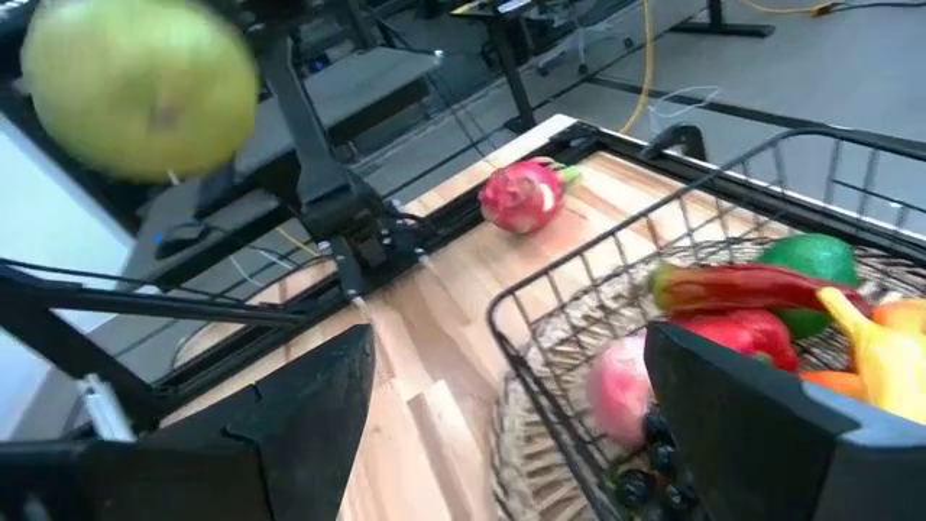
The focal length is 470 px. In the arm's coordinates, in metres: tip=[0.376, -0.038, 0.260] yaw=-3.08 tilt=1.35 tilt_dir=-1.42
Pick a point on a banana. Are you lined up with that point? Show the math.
Banana: at (868, 348)
Where the gripper would land, going straight down: below the picture
Error right in the picture ~ 0.142 m
Error up in the picture ~ 0.093 m
Picture right, in the arm's axes = (cos(yaw), sin(yaw)) = (cos(-3.08), sin(-3.08)) = (-0.998, -0.062)
Picture up, in the arm's axes = (-sin(yaw), cos(yaw)) = (0.062, -0.998)
Move = error right * picture right + error up * picture up = 0.142 * (-0.998, -0.062) + 0.093 * (0.062, -0.998) = (-0.136, -0.102) m
Goal = tip + move = (0.376, -0.038) + (-0.136, -0.102) = (0.240, -0.140) m
Length of the move = sqrt((-0.136)**2 + (-0.102)**2) = 0.170 m
Lined up (within 0.02 m)? 0.170 >= 0.02, so no
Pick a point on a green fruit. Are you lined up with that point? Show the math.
Green fruit: at (810, 259)
Where the gripper would land, going straight down: below the picture
Error right in the picture ~ 0.170 m
Error up in the picture ~ 0.193 m
Picture right, in the arm's axes = (cos(yaw), sin(yaw)) = (cos(-3.08), sin(-3.08)) = (-0.998, -0.062)
Picture up, in the arm's axes = (-sin(yaw), cos(yaw)) = (0.062, -0.998)
Move = error right * picture right + error up * picture up = 0.170 * (-0.998, -0.062) + 0.193 * (0.062, -0.998) = (-0.158, -0.203) m
Goal = tip + move = (0.376, -0.038) + (-0.158, -0.203) = (0.218, -0.241) m
Length of the move = sqrt((-0.158)**2 + (-0.203)**2) = 0.257 m
Lined up (within 0.02 m)? 0.257 >= 0.02, so no
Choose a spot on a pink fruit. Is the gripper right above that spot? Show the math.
Pink fruit: at (622, 391)
Where the gripper would land, going straight down: below the picture
Error right in the picture ~ 0.016 m
Error up in the picture ~ 0.129 m
Picture right, in the arm's axes = (cos(yaw), sin(yaw)) = (cos(-3.08), sin(-3.08)) = (-0.998, -0.062)
Picture up, in the arm's axes = (-sin(yaw), cos(yaw)) = (0.062, -0.998)
Move = error right * picture right + error up * picture up = 0.016 * (-0.998, -0.062) + 0.129 * (0.062, -0.998) = (-0.008, -0.130) m
Goal = tip + move = (0.376, -0.038) + (-0.008, -0.130) = (0.368, -0.168) m
Length of the move = sqrt((-0.008)**2 + (-0.130)**2) = 0.130 m
Lined up (within 0.02 m)? 0.130 >= 0.02, so no
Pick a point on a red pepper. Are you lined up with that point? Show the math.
Red pepper: at (738, 290)
Where the gripper would land, going straight down: below the picture
Error right in the picture ~ 0.112 m
Error up in the picture ~ 0.172 m
Picture right, in the arm's axes = (cos(yaw), sin(yaw)) = (cos(-3.08), sin(-3.08)) = (-0.998, -0.062)
Picture up, in the arm's axes = (-sin(yaw), cos(yaw)) = (0.062, -0.998)
Move = error right * picture right + error up * picture up = 0.112 * (-0.998, -0.062) + 0.172 * (0.062, -0.998) = (-0.101, -0.179) m
Goal = tip + move = (0.376, -0.038) + (-0.101, -0.179) = (0.275, -0.217) m
Length of the move = sqrt((-0.101)**2 + (-0.179)**2) = 0.206 m
Lined up (within 0.02 m)? 0.206 >= 0.02, so no
